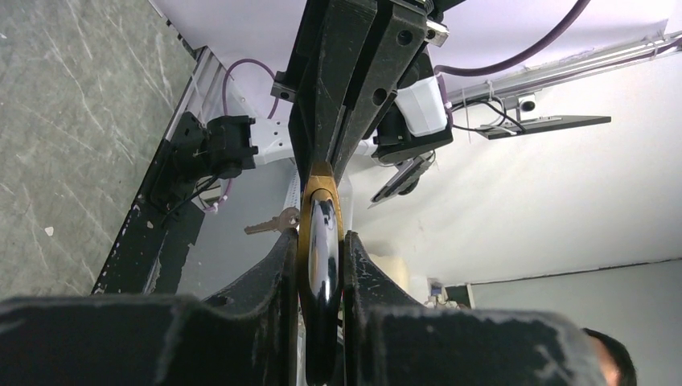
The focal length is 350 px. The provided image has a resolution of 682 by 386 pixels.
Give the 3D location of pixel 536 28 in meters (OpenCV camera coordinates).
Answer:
(0.383, -0.325, 0.670)

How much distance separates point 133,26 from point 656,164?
166.5cm

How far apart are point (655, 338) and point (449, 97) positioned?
2.396 m

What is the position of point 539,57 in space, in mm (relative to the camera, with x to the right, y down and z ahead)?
(423, -292, 730)

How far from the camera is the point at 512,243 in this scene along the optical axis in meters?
1.916

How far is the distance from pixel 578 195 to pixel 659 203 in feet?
1.308

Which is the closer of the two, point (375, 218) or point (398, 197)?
point (398, 197)

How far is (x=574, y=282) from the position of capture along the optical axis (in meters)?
2.354

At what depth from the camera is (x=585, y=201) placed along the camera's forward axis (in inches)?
60.09

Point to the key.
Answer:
(272, 223)

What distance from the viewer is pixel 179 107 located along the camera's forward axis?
2.016ft

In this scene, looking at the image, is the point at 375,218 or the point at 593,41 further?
the point at 375,218

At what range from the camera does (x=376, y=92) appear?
7.70 inches

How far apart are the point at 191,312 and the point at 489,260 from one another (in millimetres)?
2341

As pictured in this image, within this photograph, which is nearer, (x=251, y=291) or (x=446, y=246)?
(x=251, y=291)

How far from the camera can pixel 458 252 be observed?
203.6cm

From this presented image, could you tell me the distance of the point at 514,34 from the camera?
0.681 metres

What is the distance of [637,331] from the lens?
214.4cm
